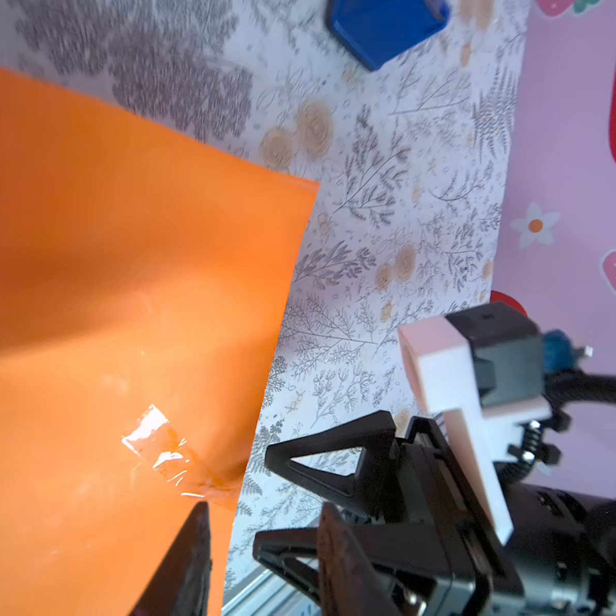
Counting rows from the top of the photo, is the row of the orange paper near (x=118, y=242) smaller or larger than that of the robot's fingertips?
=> Smaller
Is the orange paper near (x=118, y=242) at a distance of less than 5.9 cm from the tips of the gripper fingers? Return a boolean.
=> False
